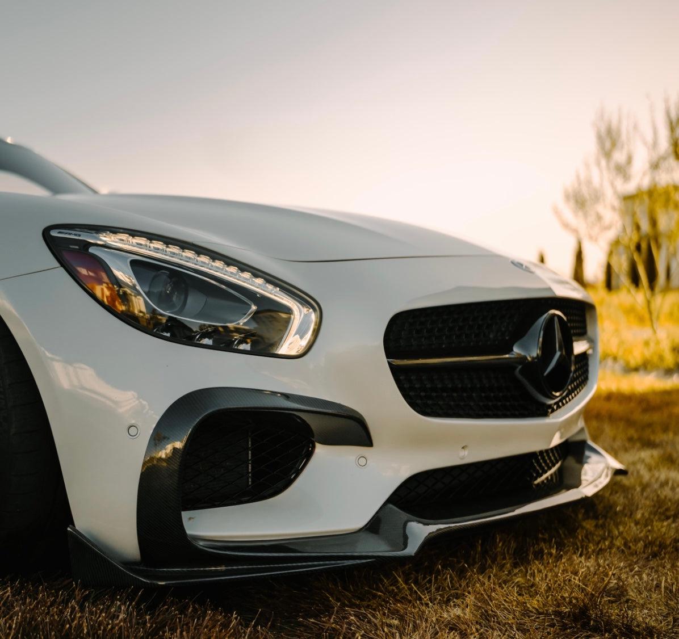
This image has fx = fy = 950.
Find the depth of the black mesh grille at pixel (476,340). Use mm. 2151 mm.
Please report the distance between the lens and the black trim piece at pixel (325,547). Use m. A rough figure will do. 1.90 m.
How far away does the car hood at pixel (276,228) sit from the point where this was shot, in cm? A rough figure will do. 223 cm.
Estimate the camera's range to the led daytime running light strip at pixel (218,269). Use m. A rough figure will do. 1.95 m.
